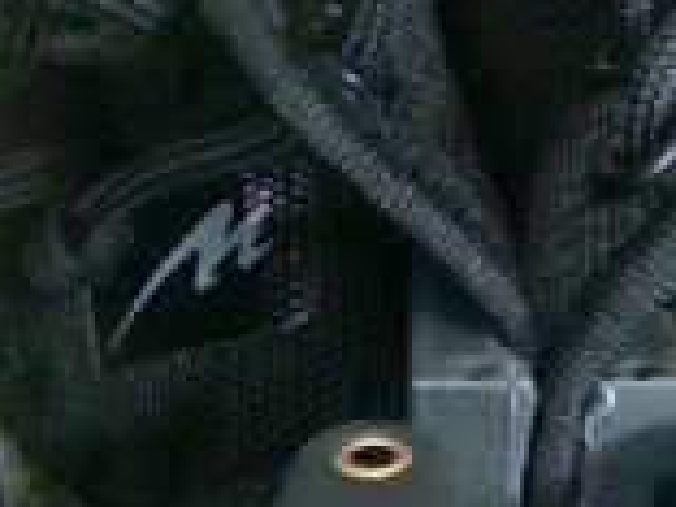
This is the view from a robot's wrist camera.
(1) How far is the spot at 370,6 from me, looking through this camera in mm? A rough figure will do.
Solution: 93 millimeters
(2) How much distance separates the camera from the spot at 565,227 in mm? A rough figure will do.
Solution: 93 millimeters
(3) What depth does the camera see the spot at 296,322 at in mm? A rough figure will do.
Solution: 99 millimeters
(4) Tell me the distance from the viewpoint to the spot at 166,240. (in mm) A rough figure will do.
Solution: 105 millimeters
(5) Estimate how far from the lens the spot at 578,236 is. (in mm) A rough figure will do.
Solution: 91 millimeters
